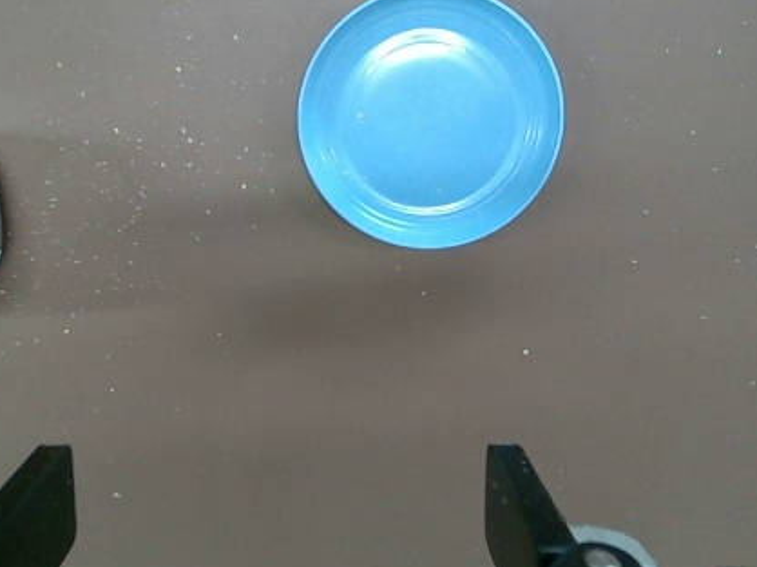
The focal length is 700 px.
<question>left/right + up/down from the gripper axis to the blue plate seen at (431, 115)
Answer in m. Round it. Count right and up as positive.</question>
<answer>[0.09, 0.09]</answer>
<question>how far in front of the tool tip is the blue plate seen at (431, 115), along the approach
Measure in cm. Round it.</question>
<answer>39</answer>
